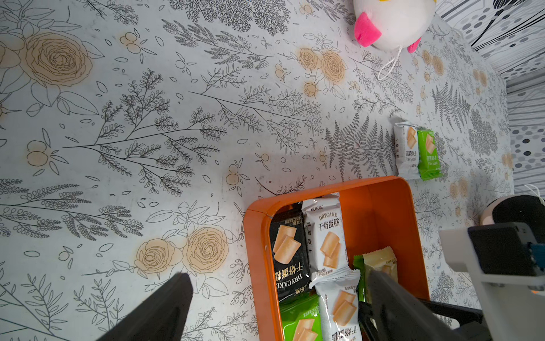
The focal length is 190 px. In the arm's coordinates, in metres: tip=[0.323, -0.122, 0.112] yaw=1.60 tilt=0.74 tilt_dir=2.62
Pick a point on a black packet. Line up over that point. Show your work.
Black packet: pixel (292, 275)
Going straight down, the gripper lands at: (231, 241)
Error right in the image ≈ 0.049 m
Error up in the image ≈ -0.025 m
Image right, in the arm's axes = (cos(yaw), sin(yaw)) = (cos(1.60), sin(1.60)) = (-0.029, 1.000)
Image up, in the arm's axes = (-sin(yaw), cos(yaw)) = (-1.000, -0.029)
Move = error right × image right + error up × image up = 0.049 × (-0.029, 1.000) + (-0.025) × (-1.000, -0.029) = (0.024, 0.050) m
Target = tip + move = (0.323, -0.122) + (0.024, 0.050) = (0.347, -0.072) m
Length of the move = √(0.024² + 0.050²) = 0.055 m
Lined up before the move (within 0.02 m)? 0.055 ≥ 0.02, so no
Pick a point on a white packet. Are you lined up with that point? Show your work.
White packet: pixel (337, 287)
Going straight down, the gripper lands at: (231, 241)
Error right in the image ≈ 0.103 m
Error up in the image ≈ -0.044 m
Image right, in the arm's axes = (cos(yaw), sin(yaw)) = (cos(1.60), sin(1.60)) = (-0.029, 1.000)
Image up, in the arm's axes = (-sin(yaw), cos(yaw)) = (-1.000, -0.029)
Move = error right × image right + error up × image up = 0.103 × (-0.029, 1.000) + (-0.044) × (-1.000, -0.029) = (0.041, 0.104) m
Target = tip + move = (0.323, -0.122) + (0.041, 0.104) = (0.364, -0.018) m
Length of the move = √(0.041² + 0.104²) = 0.112 m
Lined up (within 0.02 m)? 0.112 ≥ 0.02, so no
